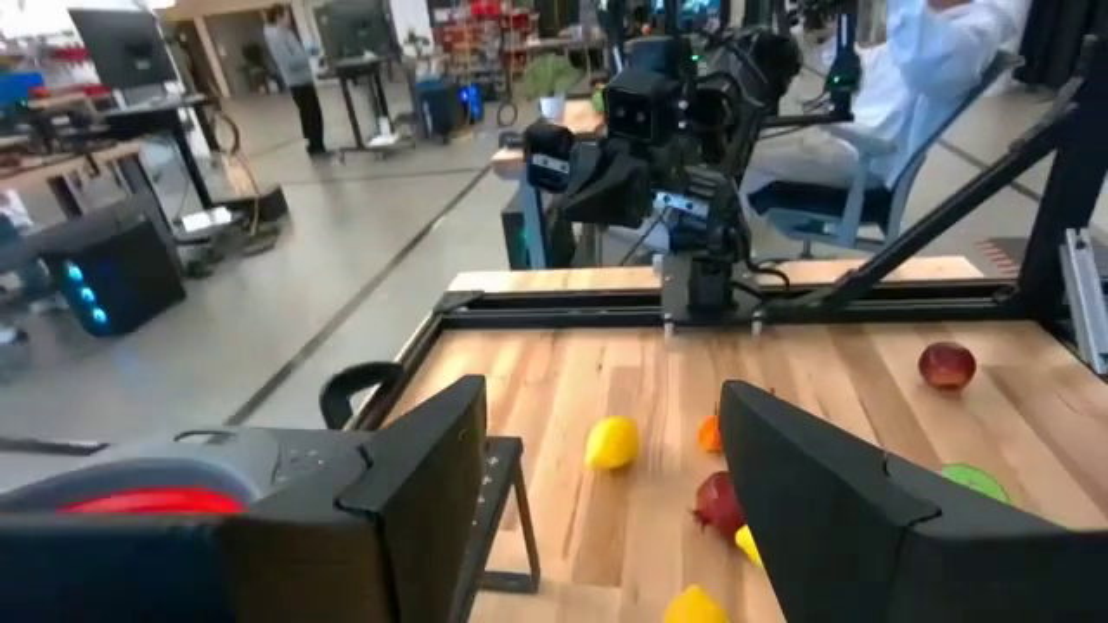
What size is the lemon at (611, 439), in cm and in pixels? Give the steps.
Actual span ~ 4.4 cm
Edge pixels: (611, 417), (611, 468)
Apparent span = 468 - 417 = 51 px
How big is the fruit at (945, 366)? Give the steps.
Actual span ~ 4.7 cm
Edge pixels: (929, 383), (964, 348)
Apparent span = sqrt((964 - 929)**2 + (383 - 348)**2) = 49 px
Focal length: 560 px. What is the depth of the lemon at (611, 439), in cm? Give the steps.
Depth = focal length * actual span / apparent span = 560 * 4.4 / 51 = 48.3 cm
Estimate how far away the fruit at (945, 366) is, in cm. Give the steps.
Depth = focal length * actual span / apparent span = 560 * 4.7 / 49 = 53.7 cm
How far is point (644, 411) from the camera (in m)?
0.584
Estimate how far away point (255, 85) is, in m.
5.344
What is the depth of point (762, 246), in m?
2.069
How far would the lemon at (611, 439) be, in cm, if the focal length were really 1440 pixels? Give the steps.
Depth = focal length * actual span / apparent span = 1440 * 4.4 / 51 = 124.2 cm
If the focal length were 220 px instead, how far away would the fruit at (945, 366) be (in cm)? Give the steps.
Depth = focal length * actual span / apparent span = 220 * 4.7 / 49 = 21.1 cm
